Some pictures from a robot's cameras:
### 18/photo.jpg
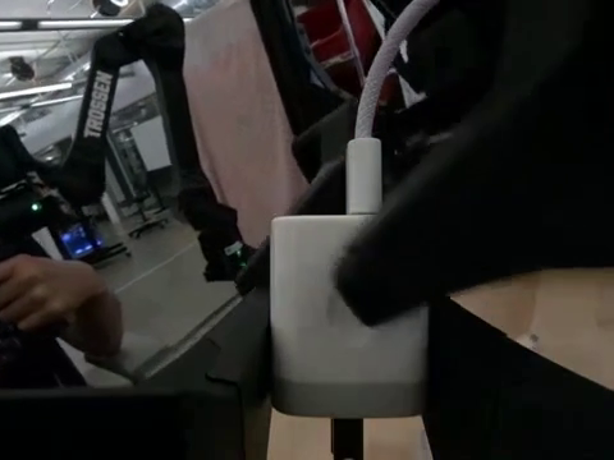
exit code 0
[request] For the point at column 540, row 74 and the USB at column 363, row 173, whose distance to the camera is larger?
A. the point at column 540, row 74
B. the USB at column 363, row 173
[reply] B
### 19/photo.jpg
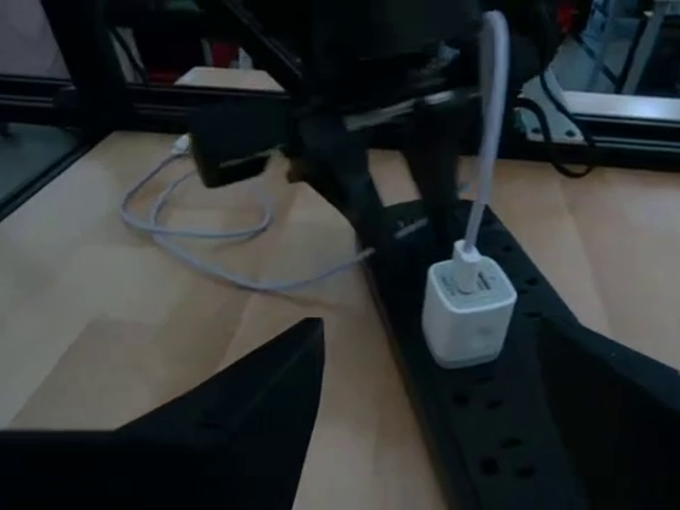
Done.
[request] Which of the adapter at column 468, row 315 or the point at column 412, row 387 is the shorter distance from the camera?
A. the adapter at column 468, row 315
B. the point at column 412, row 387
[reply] A
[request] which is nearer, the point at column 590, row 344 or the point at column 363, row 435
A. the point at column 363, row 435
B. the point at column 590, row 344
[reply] B
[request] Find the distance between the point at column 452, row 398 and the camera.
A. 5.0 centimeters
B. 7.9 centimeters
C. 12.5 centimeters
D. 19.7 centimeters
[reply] D
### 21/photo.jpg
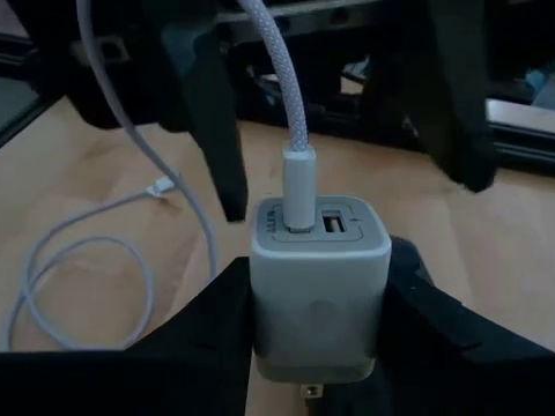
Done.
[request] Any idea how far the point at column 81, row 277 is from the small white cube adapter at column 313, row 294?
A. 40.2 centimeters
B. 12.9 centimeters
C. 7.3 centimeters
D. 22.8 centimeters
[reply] D
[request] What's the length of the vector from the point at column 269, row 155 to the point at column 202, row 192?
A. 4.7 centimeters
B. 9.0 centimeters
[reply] B
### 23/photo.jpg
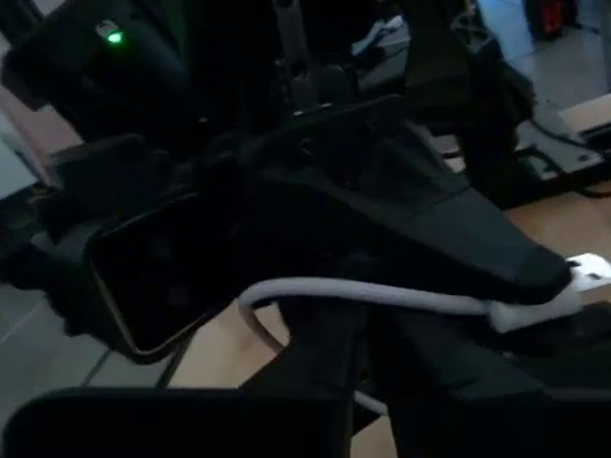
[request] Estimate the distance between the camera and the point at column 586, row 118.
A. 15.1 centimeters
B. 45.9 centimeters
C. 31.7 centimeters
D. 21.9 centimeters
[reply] B
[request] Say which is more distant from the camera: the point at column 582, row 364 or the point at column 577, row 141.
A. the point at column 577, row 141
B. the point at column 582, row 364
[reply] A
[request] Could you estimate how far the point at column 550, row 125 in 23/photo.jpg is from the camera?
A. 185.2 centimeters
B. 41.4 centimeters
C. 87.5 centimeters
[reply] B
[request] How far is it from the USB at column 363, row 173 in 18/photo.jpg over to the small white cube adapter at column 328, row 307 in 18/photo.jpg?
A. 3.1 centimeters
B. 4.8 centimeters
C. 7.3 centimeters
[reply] A
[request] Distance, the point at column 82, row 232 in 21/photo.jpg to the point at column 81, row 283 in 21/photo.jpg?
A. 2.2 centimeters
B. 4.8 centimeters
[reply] B
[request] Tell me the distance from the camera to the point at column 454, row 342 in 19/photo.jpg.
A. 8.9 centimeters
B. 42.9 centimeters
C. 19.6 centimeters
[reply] C
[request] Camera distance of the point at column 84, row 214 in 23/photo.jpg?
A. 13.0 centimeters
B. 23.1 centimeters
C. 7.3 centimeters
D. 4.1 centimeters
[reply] A
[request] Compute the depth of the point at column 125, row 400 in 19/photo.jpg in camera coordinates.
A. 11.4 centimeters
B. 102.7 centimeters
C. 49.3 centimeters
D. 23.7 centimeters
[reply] D
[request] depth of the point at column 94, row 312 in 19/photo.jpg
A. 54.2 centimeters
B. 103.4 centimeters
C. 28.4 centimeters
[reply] C
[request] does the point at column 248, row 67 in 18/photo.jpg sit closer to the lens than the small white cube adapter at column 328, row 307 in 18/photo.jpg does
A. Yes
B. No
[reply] B
